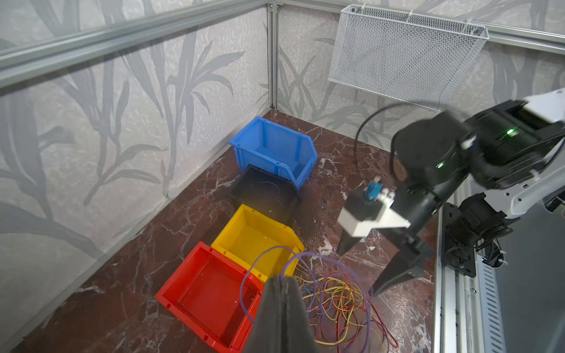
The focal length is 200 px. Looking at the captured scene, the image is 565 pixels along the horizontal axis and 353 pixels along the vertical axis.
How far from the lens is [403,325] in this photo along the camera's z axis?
0.418m

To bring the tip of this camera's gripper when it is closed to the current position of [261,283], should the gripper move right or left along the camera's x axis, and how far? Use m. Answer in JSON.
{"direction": "left", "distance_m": 0.042}

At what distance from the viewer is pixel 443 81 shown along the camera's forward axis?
575 mm

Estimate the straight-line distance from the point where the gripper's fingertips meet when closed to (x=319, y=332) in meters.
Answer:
0.407

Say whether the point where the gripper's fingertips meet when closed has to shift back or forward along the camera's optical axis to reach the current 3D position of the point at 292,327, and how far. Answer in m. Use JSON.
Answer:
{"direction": "back", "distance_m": 0.031}

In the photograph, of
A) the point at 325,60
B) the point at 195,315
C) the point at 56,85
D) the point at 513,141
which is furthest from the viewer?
the point at 325,60

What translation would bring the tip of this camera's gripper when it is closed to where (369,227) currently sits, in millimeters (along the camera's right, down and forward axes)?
(104, 8, 140)

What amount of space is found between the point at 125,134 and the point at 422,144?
571mm

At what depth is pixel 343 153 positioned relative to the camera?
75.1 cm

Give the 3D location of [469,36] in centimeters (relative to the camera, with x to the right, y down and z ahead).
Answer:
(47.0, -32.6, 49.4)

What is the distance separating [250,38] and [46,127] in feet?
1.979

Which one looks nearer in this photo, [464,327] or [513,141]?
[513,141]

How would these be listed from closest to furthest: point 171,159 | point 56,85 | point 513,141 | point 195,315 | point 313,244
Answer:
point 513,141 < point 56,85 < point 195,315 < point 313,244 < point 171,159

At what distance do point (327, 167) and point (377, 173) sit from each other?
17.2cm

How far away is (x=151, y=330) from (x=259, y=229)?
28.8cm

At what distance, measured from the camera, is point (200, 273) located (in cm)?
46.7

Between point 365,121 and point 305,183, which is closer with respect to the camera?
point 305,183

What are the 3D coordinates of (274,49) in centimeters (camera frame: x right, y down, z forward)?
(-2.7, -47.8, 80.5)

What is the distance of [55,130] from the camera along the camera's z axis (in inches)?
13.79

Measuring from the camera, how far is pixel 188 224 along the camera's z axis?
0.547 metres

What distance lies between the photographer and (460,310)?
0.437 metres

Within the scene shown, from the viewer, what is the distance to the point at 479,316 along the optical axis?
0.430 meters

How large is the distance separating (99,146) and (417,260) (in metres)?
0.606

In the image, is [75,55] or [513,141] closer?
[513,141]

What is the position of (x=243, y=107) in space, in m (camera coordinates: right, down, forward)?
(-0.156, -0.259, 0.810)

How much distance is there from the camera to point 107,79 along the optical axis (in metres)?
0.390

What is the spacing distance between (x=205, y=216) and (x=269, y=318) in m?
0.542
